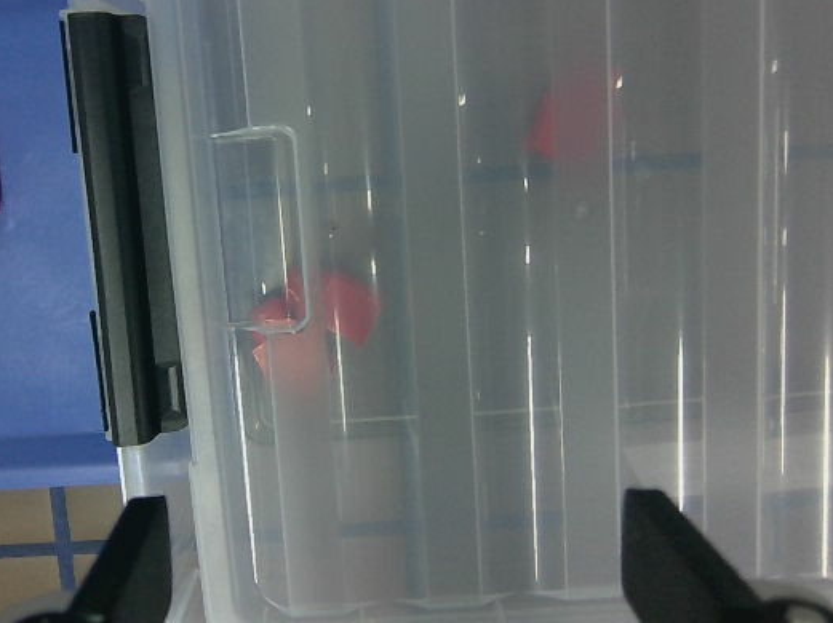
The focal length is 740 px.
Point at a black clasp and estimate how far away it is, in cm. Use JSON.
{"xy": [123, 224], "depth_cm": 28.4}
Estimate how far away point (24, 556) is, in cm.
48.7
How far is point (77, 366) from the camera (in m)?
0.465
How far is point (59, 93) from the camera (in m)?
0.440
